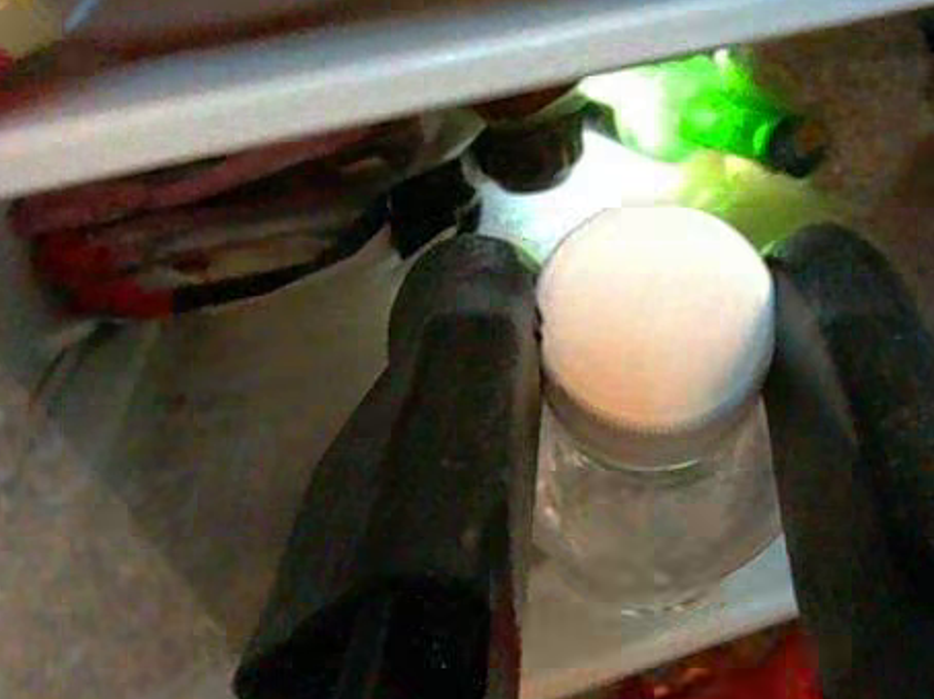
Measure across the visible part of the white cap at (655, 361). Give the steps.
Real span ≈ 2.9 cm
Endpoints: (655, 208), (655, 467)
Apparent span = 467 - 208 = 259 px
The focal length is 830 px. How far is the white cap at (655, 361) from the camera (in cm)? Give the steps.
Depth = focal length × real span / apparent span = 830 × 2.9 / 259 = 9.3 cm
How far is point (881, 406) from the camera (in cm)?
6.7
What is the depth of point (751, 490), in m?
0.103
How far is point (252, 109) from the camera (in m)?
0.098
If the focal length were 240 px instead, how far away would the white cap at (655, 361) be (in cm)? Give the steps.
Depth = focal length × real span / apparent span = 240 × 2.9 / 259 = 2.7 cm
